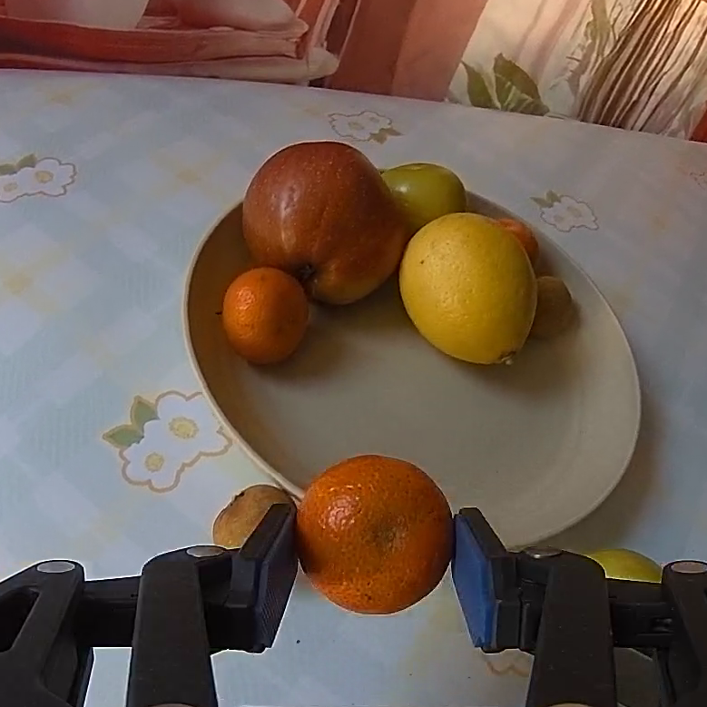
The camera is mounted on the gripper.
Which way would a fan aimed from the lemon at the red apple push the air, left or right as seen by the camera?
Left.
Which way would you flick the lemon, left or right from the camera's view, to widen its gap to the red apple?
Right.
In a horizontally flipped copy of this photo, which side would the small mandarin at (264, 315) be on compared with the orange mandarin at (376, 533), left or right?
Right.
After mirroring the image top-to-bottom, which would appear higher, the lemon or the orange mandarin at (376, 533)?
The orange mandarin.
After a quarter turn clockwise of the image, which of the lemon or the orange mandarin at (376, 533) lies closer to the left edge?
The orange mandarin.
